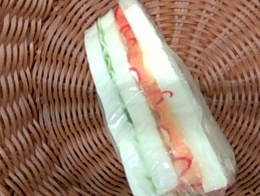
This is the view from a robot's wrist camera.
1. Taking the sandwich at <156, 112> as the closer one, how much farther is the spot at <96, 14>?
7.6 centimeters
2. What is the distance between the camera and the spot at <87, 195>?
32.5 centimeters
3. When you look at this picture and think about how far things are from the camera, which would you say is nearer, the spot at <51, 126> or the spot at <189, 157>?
The spot at <189, 157>
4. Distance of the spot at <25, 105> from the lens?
31.2 centimeters
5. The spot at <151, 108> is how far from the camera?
22.0 centimeters
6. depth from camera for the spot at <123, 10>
26.1 centimeters
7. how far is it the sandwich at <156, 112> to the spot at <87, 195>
13.9 centimeters
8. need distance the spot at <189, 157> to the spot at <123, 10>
11.3 centimeters
